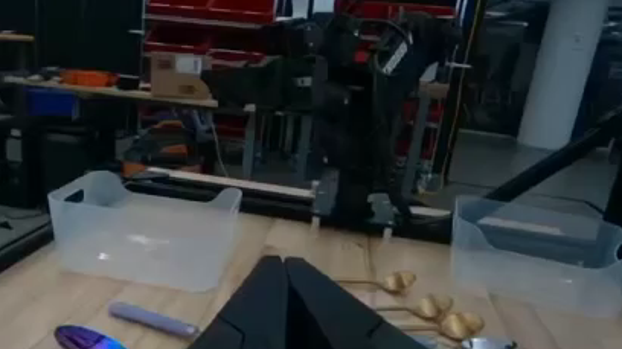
To reach the lavender handle at 122,310, the hand has to go left.
The distance between the lens and the lavender handle at 122,310 is 46 cm.
To face the lavender handle at 122,310 head-on, the arm should shift in its camera frame down.
